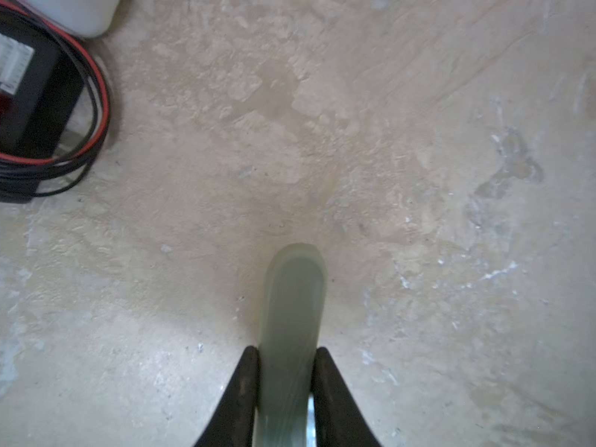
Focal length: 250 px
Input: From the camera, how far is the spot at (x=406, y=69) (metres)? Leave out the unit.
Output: 0.139
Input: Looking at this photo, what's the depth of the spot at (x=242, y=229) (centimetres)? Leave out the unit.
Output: 12.5
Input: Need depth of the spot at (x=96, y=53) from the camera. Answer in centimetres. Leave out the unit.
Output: 11.7
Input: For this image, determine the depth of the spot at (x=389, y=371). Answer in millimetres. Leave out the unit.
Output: 134
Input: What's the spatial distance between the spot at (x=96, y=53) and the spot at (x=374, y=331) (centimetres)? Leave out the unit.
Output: 19.2
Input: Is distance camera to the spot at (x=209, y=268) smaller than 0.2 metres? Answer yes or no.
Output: Yes.
